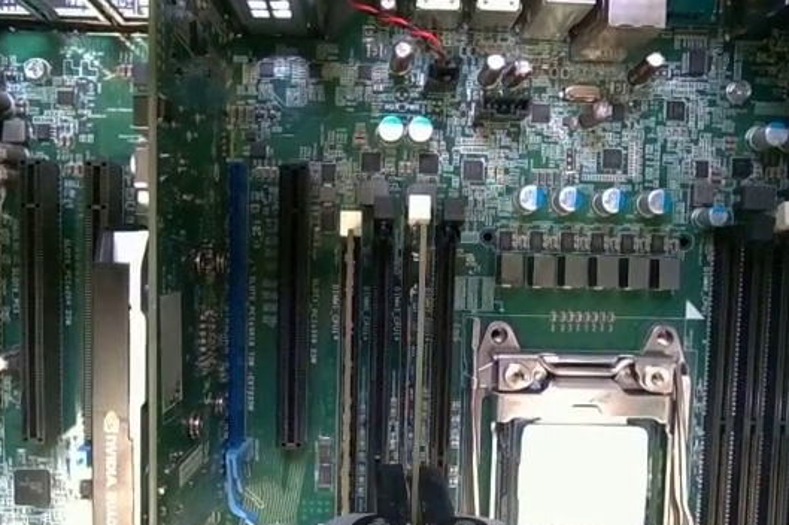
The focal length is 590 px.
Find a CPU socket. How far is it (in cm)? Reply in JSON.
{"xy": [583, 446], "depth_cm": 19.1}
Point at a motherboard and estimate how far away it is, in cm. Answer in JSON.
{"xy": [334, 103], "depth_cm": 19.0}
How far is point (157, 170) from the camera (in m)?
0.120
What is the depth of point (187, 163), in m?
0.139
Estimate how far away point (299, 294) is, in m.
0.190
